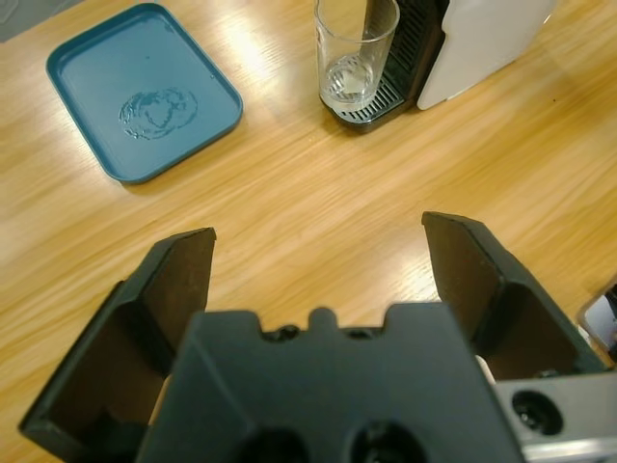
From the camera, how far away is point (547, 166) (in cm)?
33.0

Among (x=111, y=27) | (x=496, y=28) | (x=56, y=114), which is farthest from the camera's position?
(x=111, y=27)

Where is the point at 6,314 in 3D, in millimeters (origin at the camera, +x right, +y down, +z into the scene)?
(-308, 65, 276)

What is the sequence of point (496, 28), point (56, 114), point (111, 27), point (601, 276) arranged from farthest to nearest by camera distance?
point (111, 27)
point (56, 114)
point (601, 276)
point (496, 28)

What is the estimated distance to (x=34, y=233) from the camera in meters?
0.30

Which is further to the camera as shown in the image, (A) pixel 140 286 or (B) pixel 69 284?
(B) pixel 69 284

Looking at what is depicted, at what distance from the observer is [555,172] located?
328mm

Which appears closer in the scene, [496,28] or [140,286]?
[140,286]

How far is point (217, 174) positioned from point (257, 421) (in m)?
0.32

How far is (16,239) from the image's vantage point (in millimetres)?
296

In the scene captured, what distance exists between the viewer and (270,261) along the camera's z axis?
295mm

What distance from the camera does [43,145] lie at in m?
0.33

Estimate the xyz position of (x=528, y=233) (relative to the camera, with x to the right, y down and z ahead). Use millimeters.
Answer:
(231, -17, 308)

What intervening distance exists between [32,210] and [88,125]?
0.11 metres

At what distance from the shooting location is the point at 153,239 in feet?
0.98

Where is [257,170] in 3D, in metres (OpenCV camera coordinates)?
(-0.064, -0.090, 0.322)

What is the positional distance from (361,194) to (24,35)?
1.689 ft

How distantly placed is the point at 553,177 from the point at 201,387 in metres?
0.42

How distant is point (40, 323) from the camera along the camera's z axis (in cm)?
27.4

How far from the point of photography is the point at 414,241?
0.996ft

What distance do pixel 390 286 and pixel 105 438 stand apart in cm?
26.2

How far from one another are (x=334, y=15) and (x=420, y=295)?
28.0 cm

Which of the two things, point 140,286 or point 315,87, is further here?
point 315,87
